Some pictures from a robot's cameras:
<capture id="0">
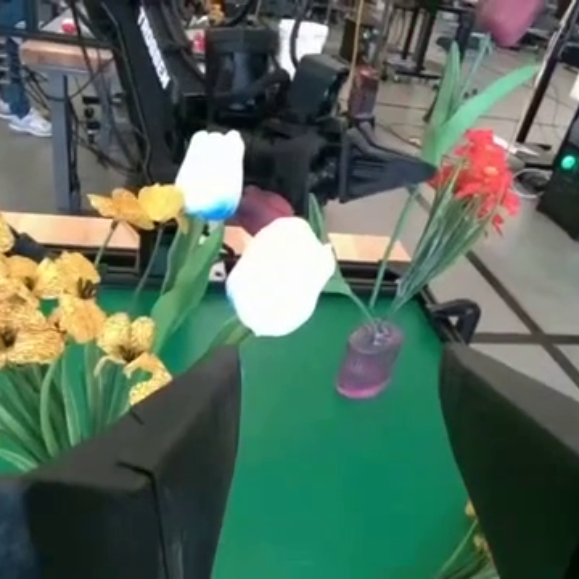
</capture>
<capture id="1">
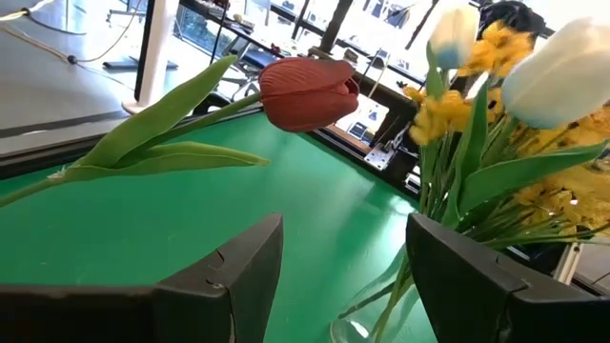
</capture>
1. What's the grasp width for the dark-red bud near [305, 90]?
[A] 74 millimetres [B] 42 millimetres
B
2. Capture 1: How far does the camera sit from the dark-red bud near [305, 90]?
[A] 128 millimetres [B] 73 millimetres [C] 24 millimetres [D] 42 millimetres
A
